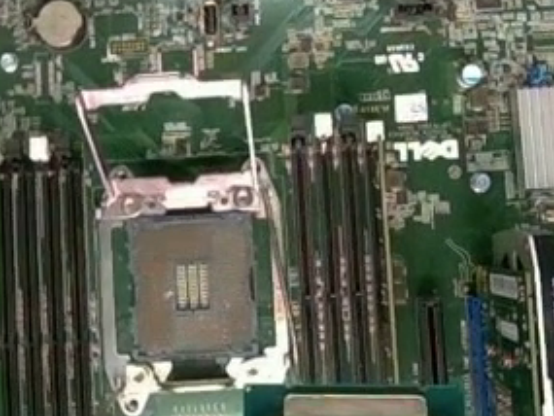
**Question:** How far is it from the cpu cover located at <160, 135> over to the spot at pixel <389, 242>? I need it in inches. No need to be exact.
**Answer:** About 4 in.

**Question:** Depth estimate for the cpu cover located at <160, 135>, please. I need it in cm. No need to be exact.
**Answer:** Depth: 32 cm.

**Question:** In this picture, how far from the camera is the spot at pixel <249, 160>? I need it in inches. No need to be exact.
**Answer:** Close to 13 in.

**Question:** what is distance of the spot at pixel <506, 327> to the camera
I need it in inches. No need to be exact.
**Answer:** Close to 11 in.

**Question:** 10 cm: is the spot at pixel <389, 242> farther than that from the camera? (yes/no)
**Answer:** Yes.

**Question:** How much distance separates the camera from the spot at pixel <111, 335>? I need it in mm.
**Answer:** Maybe 319 mm.

